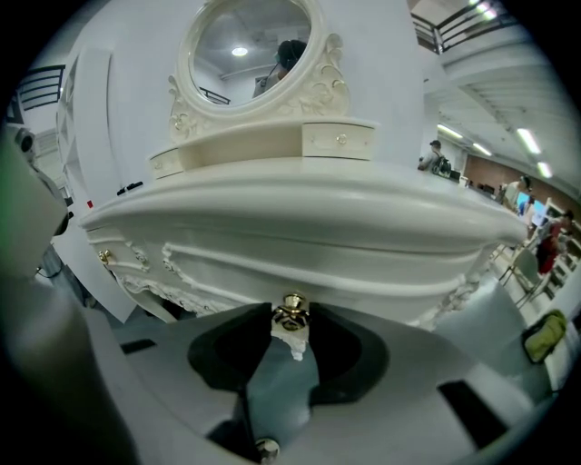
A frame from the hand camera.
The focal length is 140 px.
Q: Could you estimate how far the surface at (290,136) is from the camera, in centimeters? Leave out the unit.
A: 33.4
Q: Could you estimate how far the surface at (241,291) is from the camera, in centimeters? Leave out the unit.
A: 11.6
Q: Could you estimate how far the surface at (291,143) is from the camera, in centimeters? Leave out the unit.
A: 35.1
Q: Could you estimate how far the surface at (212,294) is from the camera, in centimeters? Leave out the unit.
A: 12.4
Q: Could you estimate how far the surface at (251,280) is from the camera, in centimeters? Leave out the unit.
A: 10.8
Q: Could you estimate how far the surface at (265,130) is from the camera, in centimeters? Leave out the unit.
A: 28.6
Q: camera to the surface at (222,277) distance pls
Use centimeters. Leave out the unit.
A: 11.4
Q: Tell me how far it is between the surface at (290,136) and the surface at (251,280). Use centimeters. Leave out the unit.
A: 38.4
